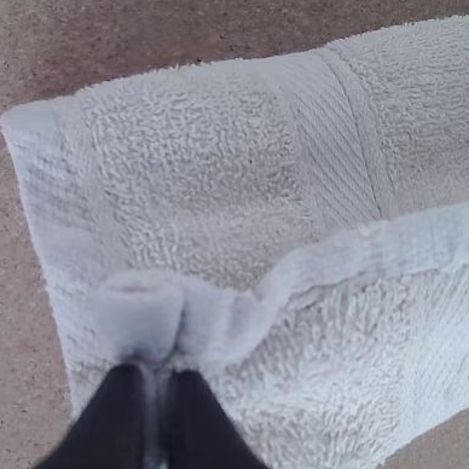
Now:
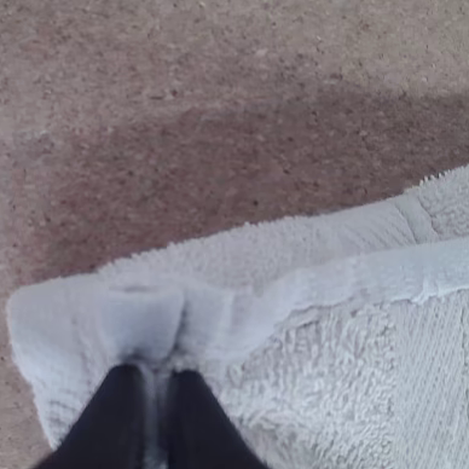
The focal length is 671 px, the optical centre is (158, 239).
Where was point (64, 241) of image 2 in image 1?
[47, 90]
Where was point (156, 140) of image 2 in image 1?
[119, 15]
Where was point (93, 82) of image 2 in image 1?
out of view
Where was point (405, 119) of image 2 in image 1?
[319, 1]
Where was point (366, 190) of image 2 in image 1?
[290, 54]
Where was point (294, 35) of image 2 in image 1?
out of view
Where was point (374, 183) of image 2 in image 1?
[296, 49]
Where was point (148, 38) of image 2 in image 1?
out of view
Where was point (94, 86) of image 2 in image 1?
out of view
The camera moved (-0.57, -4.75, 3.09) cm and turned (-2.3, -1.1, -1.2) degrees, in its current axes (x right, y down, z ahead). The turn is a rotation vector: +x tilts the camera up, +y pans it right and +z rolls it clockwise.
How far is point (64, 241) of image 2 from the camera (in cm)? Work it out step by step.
Same point in image 1: (47, 90)
Lens distortion: too large to triangulate
Depth: about 14.3 cm
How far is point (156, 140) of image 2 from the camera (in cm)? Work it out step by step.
Same point in image 1: (119, 15)
Lens distortion: too large to triangulate
Depth: about 14.1 cm
